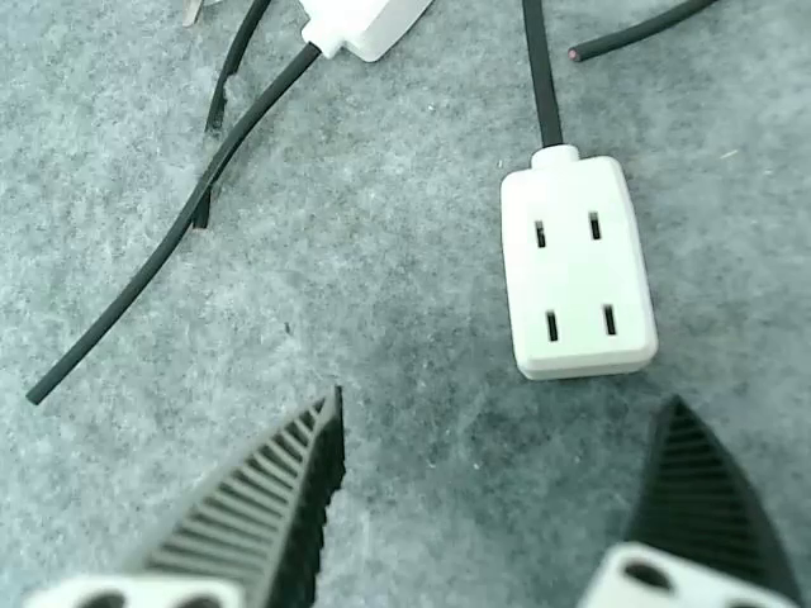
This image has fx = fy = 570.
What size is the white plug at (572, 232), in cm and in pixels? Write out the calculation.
True size ≈ 5.8 cm
Edge pixels: (563, 146), (589, 375)
Size in the image = √((589 - 563)² + (375 - 146)²) = 230 px
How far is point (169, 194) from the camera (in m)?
0.188
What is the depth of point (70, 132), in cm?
20.5
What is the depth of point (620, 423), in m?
0.139
